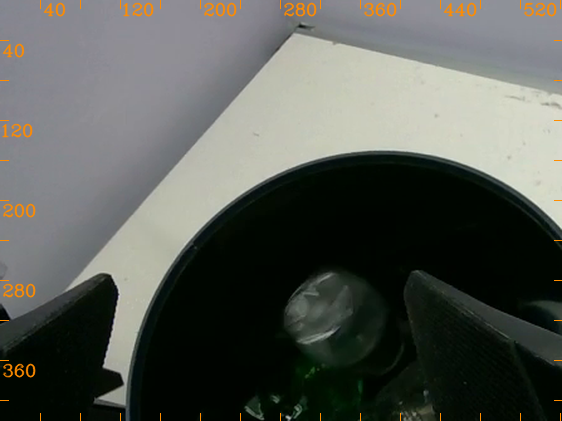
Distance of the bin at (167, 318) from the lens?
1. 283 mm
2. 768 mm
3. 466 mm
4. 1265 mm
1.
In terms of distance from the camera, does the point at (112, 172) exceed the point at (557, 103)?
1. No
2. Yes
2.
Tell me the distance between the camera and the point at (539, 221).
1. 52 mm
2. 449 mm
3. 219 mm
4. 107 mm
3.
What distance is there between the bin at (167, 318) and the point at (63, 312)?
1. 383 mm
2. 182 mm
2.
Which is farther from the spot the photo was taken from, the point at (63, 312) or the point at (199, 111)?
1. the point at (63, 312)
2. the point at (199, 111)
2.
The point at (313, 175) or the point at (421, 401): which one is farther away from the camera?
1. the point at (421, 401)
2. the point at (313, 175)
1.
